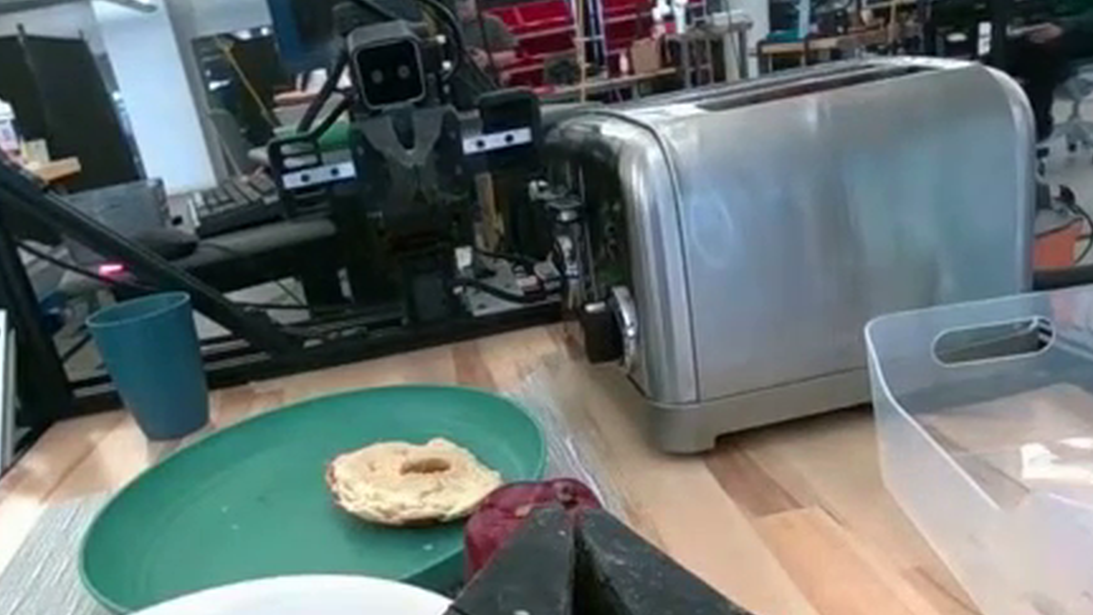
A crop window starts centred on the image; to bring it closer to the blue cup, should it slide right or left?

left

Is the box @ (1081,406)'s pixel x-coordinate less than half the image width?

no

